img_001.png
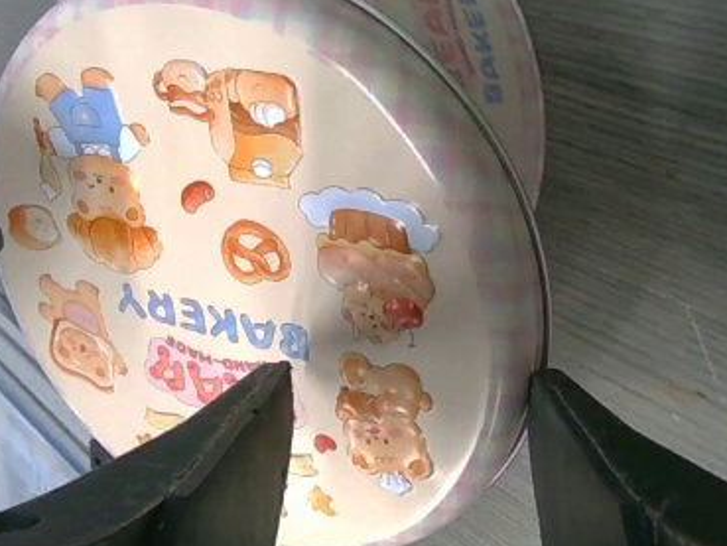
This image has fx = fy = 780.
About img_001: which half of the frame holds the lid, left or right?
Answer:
left
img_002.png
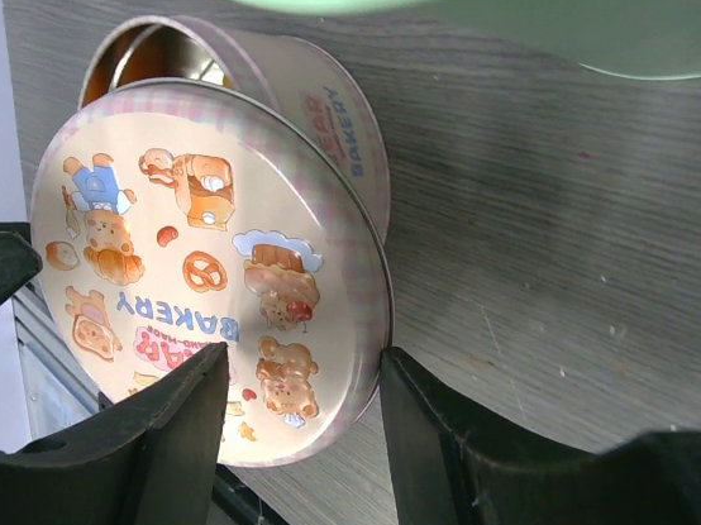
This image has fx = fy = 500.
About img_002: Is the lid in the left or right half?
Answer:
left
